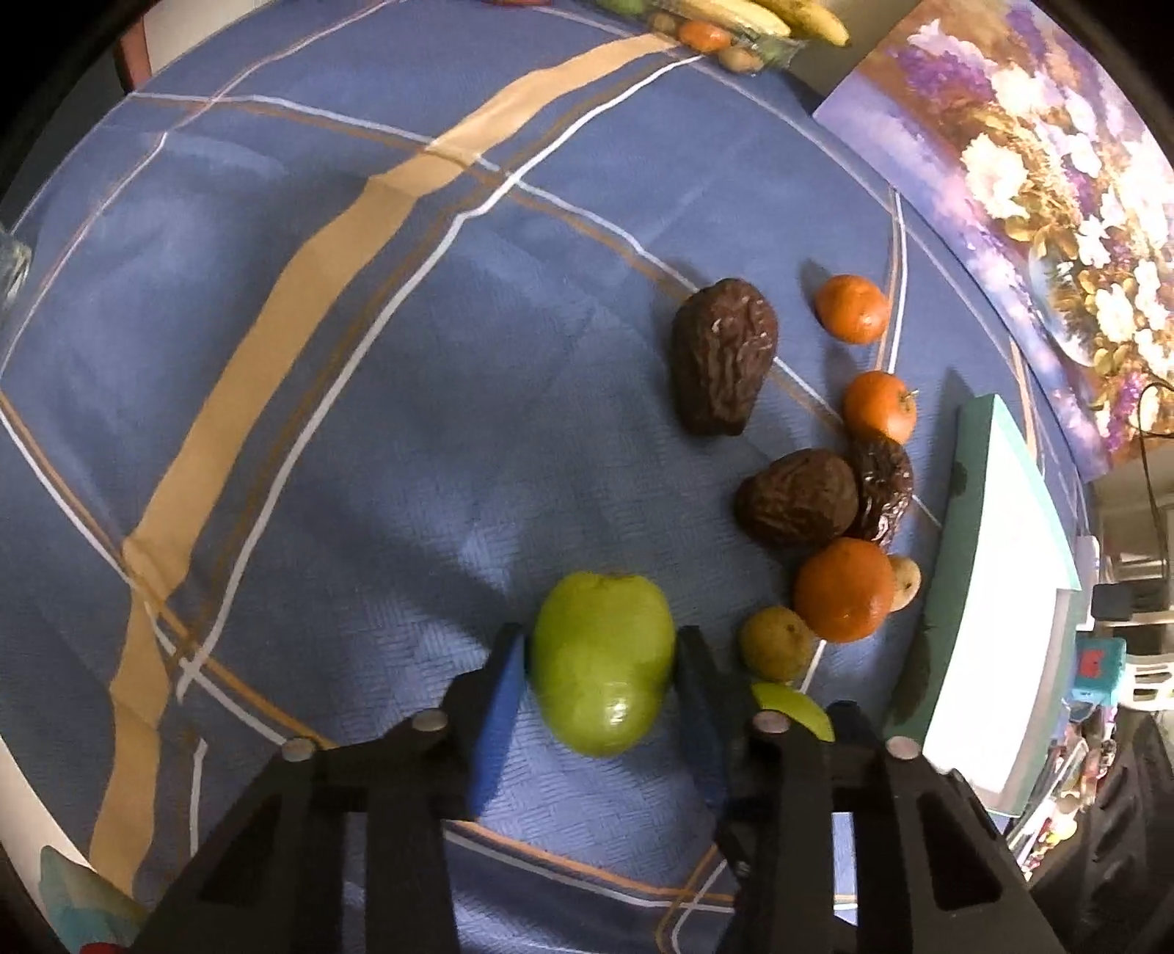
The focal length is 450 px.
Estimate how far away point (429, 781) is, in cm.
6.2
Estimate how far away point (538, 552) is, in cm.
12.6
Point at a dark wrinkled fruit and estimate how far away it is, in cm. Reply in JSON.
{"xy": [727, 329], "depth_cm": 12.7}
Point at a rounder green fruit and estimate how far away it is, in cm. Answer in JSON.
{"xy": [605, 637], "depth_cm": 10.1}
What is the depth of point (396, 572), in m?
0.114
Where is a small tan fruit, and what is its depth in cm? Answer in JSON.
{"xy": [907, 571], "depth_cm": 15.0}
